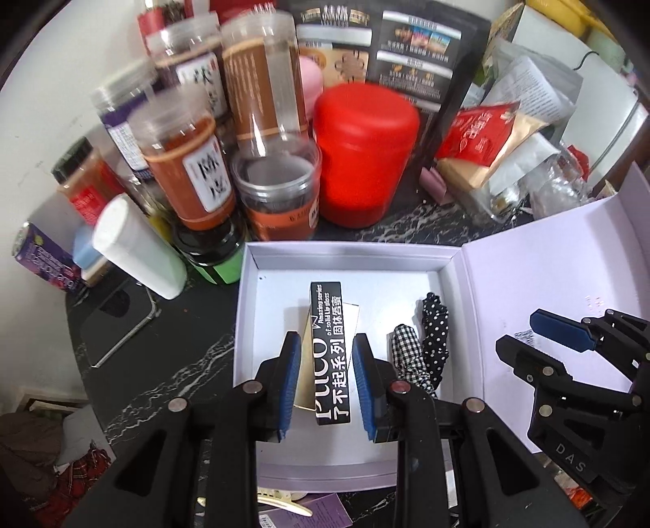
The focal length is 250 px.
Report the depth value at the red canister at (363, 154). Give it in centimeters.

19.5 centimeters, roughly.

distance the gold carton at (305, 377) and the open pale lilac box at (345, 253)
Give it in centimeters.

Around 12.4 centimeters.

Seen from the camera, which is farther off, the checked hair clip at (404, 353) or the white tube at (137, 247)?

The checked hair clip is the more distant one.

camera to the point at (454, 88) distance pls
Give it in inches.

I'd say 7.7 inches.

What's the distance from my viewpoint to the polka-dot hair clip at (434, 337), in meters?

Approximately 0.231 meters.

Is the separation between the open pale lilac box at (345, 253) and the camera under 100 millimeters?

no

